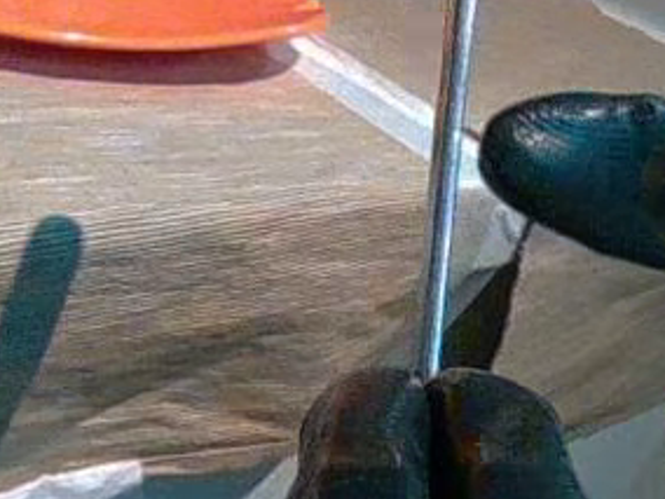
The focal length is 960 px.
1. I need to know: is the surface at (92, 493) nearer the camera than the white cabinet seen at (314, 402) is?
no white cabinet in this image
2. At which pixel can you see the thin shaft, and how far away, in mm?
(455, 69), 108 millimeters
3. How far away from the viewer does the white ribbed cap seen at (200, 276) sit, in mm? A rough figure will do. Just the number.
not in view
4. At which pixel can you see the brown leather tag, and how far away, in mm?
brown leather tag not visible
